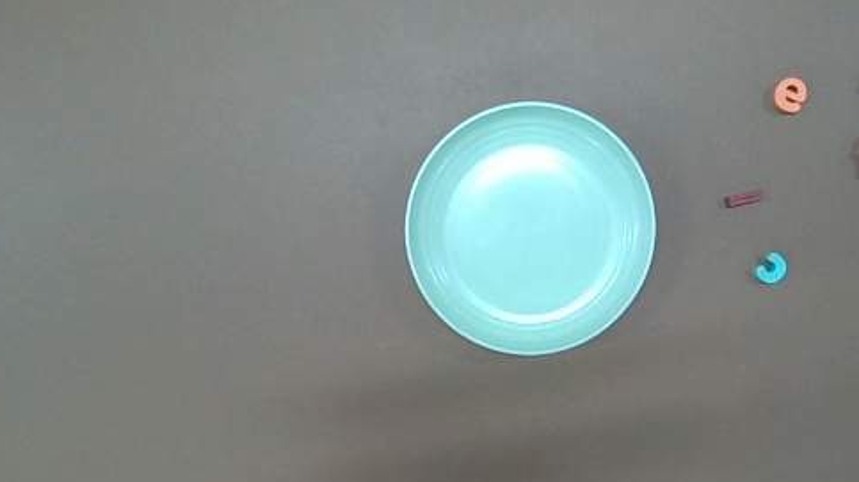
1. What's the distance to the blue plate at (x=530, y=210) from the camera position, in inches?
around 22.1 in
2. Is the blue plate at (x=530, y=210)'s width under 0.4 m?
yes
